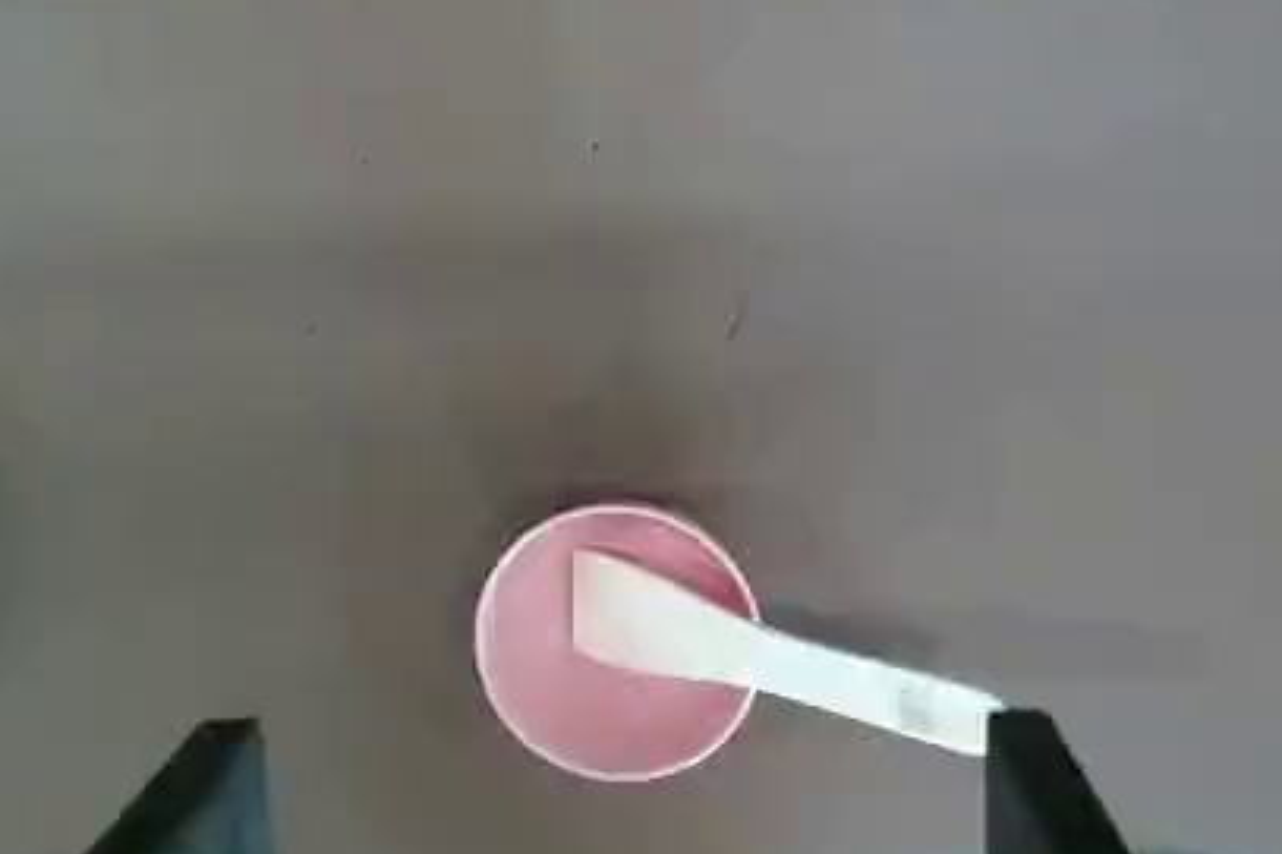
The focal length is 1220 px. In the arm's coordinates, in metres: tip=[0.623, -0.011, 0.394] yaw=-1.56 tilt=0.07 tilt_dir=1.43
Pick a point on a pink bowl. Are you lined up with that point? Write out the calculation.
Pink bowl: at (596, 723)
Where the gripper would land: (752, 326)
Gap right in the picture ~ -0.067 m
Gap up in the picture ~ -0.169 m
Picture right, in the arm's axes = (cos(yaw), sin(yaw)) = (cos(-1.56), sin(-1.56)) = (0.011, -1.000)
Picture up, in the arm's axes = (-sin(yaw), cos(yaw)) = (1.000, 0.011)
Move = gap right * picture right + gap up * picture up = -0.067 * (0.011, -1.000) + (-0.169) * (1.000, 0.011) = (-0.170, 0.065) m
New position = tip + move = (0.623, -0.011) + (-0.170, 0.065) = (0.453, 0.054) m
Length of the move = sqrt((-0.170)**2 + 0.065**2) = 0.182 m
Lined up (within 0.02 m)? 0.182 >= 0.02, so no
